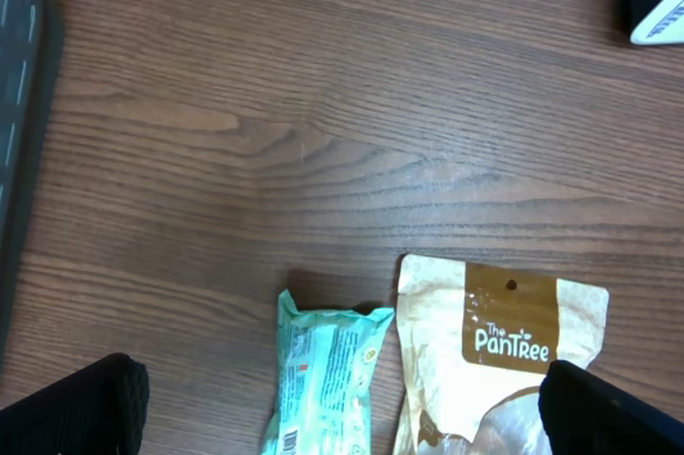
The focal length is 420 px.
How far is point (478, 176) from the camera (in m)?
0.292
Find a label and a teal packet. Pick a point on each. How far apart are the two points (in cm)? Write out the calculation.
Label: at (511, 300), depth ≈ 28.1 cm
Teal packet: at (329, 340), depth ≈ 26.7 cm
Difference in the image plane ≈ 12.5 cm
Depth difference = 28.1 - 26.7 = 1.4 cm
Distance = √(difference in the image plane² + depth difference²) = √(12.5² + 1.4²) = 12.6 cm
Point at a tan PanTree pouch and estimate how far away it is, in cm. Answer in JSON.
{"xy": [490, 321], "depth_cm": 27.3}
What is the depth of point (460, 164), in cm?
29.2
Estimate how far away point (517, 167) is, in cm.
29.3
